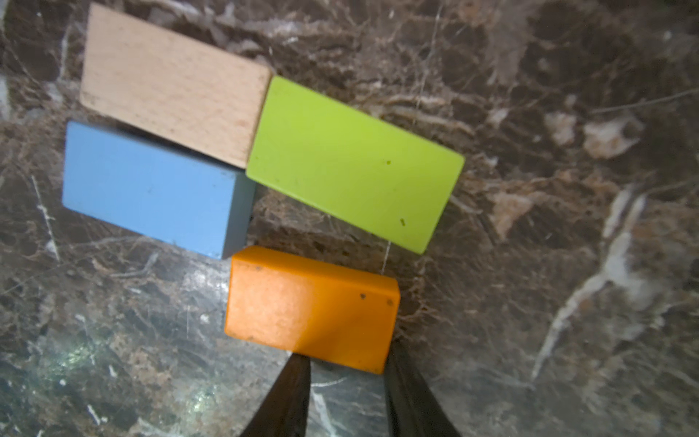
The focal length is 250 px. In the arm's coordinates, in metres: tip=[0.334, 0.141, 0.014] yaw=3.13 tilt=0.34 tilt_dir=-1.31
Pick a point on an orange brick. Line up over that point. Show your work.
Orange brick: pixel (314, 308)
Where the gripper would land: (349, 356)
Offset right in the image ≈ -0.011 m
Offset up in the image ≈ 0.024 m
Image right, in the arm's axes = (cos(yaw), sin(yaw)) = (cos(3.13), sin(3.13)) = (-1.000, 0.012)
Image up, in the arm's axes = (-sin(yaw), cos(yaw)) = (-0.012, -1.000)
Move = offset right × image right + offset up × image up = -0.011 × (-1.000, 0.012) + 0.024 × (-0.012, -1.000) = (0.011, -0.024) m
Goal = tip + move = (0.334, 0.141) + (0.011, -0.024) = (0.345, 0.117) m
Length of the move = √(0.011² + (-0.024)²) = 0.026 m
Already lined up (within 0.02 m)? 0.026 ≥ 0.02, so no
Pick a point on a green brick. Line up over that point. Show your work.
Green brick: pixel (328, 155)
Where the gripper would land: (349, 356)
Offset right in the image ≈ -0.006 m
Offset up in the image ≈ 0.070 m
Image right, in the arm's axes = (cos(yaw), sin(yaw)) = (cos(3.13), sin(3.13)) = (-1.000, 0.012)
Image up, in the arm's axes = (-sin(yaw), cos(yaw)) = (-0.012, -1.000)
Move = offset right × image right + offset up × image up = -0.006 × (-1.000, 0.012) + 0.070 × (-0.012, -1.000) = (0.005, -0.070) m
Goal = tip + move = (0.334, 0.141) + (0.005, -0.070) = (0.339, 0.071) m
Length of the move = √(0.005² + (-0.070)²) = 0.070 m
Already lined up (within 0.02 m)? 0.070 ≥ 0.02, so no
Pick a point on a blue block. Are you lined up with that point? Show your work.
Blue block: pixel (166, 193)
Where the gripper would land: (349, 356)
Offset right in the image ≈ -0.060 m
Offset up in the image ≈ 0.058 m
Image right, in the arm's axes = (cos(yaw), sin(yaw)) = (cos(3.13), sin(3.13)) = (-1.000, 0.012)
Image up, in the arm's axes = (-sin(yaw), cos(yaw)) = (-0.012, -1.000)
Move = offset right × image right + offset up × image up = -0.060 × (-1.000, 0.012) + 0.058 × (-0.012, -1.000) = (0.059, -0.059) m
Goal = tip + move = (0.334, 0.141) + (0.059, -0.059) = (0.393, 0.082) m
Length of the move = √(0.059² + (-0.059)²) = 0.083 m
Lined up (within 0.02 m)? 0.083 ≥ 0.02, so no
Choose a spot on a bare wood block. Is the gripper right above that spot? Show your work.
Bare wood block: pixel (168, 84)
Where the gripper would land: (349, 356)
Offset right in the image ≈ -0.055 m
Offset up in the image ≈ 0.090 m
Image right, in the arm's axes = (cos(yaw), sin(yaw)) = (cos(3.13), sin(3.13)) = (-1.000, 0.012)
Image up, in the arm's axes = (-sin(yaw), cos(yaw)) = (-0.012, -1.000)
Move = offset right × image right + offset up × image up = -0.055 × (-1.000, 0.012) + 0.090 × (-0.012, -1.000) = (0.054, -0.091) m
Goal = tip + move = (0.334, 0.141) + (0.054, -0.091) = (0.388, 0.050) m
Length of the move = √(0.054² + (-0.091)²) = 0.106 m
Lined up (within 0.02 m)? 0.106 ≥ 0.02, so no
